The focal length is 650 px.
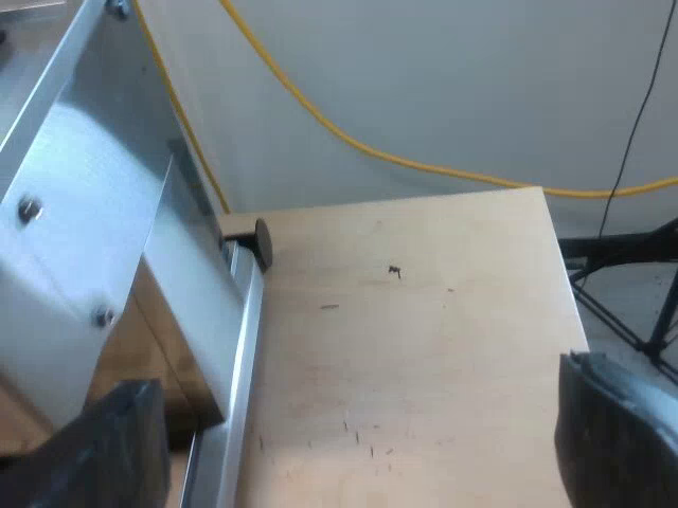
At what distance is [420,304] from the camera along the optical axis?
0.601 m

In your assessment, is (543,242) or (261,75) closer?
(543,242)

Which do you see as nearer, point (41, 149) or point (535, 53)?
point (41, 149)

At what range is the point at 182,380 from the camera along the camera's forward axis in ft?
1.451

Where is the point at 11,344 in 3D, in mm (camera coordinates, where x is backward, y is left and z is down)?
(-248, 128, 30)

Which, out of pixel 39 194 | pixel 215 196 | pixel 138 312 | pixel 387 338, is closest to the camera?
pixel 39 194

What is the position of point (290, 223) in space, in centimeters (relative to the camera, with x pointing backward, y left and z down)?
(-69.3, 6.2, -4.5)

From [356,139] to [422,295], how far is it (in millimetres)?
550

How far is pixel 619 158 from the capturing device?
110.5 cm

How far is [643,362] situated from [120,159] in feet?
4.288

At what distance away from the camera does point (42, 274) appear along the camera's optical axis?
0.890 feet

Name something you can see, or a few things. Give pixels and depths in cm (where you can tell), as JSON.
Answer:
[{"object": "yellow cable", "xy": [350, 143]}, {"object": "bare wooden table", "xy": [423, 349], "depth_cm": 56.7}]

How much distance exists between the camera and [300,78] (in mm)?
1014

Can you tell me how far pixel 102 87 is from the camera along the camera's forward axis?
340 millimetres

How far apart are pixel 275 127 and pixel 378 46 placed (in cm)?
22.8

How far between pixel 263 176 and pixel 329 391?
27.28 inches

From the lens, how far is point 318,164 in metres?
1.147

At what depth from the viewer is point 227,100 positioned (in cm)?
104.9
